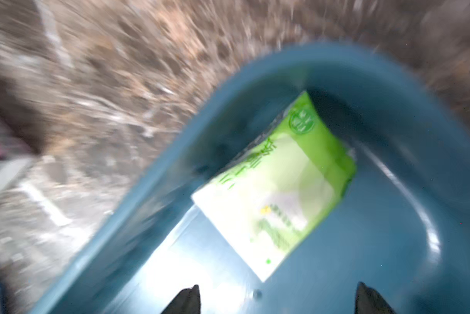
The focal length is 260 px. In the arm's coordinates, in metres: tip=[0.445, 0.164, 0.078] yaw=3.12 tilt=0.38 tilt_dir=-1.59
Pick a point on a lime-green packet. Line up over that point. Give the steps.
Lime-green packet: at (266, 202)
Going straight down, the gripper lands at: (275, 257)
Gap right in the picture ~ -0.005 m
Gap up in the picture ~ 0.025 m
Picture right, in the arm's axes = (cos(yaw), sin(yaw)) = (cos(3.12), sin(3.12)) = (-1.000, 0.022)
Picture up, in the arm's axes = (-sin(yaw), cos(yaw)) = (-0.022, -1.000)
Move = gap right * picture right + gap up * picture up = -0.005 * (-1.000, 0.022) + 0.025 * (-0.022, -1.000) = (0.004, -0.025) m
New position = tip + move = (0.445, 0.164) + (0.004, -0.025) = (0.449, 0.139) m
Length of the move = sqrt(0.004**2 + (-0.025)**2) = 0.025 m
Lined up before moving (within 0.02 m)? 0.025 >= 0.02, so no
